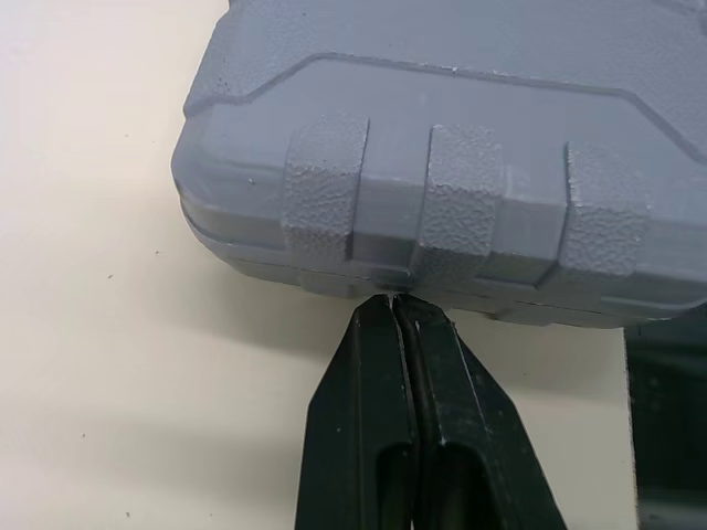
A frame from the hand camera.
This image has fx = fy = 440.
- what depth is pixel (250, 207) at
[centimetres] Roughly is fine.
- Depth: 8 cm.
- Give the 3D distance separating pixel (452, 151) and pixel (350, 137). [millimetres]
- approx 17 mm
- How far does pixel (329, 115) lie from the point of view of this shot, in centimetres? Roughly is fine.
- Maybe 8 cm.
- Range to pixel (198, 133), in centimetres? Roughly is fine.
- Close to 8 cm.
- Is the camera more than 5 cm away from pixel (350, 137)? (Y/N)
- Y.
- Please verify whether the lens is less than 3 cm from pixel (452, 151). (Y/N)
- N.
